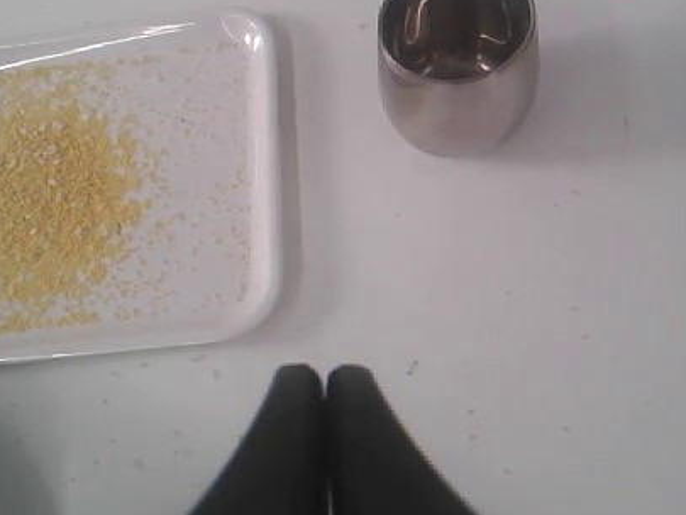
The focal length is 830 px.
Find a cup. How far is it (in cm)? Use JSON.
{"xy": [456, 51], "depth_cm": 42.7}
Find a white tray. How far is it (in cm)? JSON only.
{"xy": [260, 158], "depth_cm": 44.8}
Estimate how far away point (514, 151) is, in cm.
42.5
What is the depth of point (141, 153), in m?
0.46
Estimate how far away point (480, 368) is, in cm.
38.1
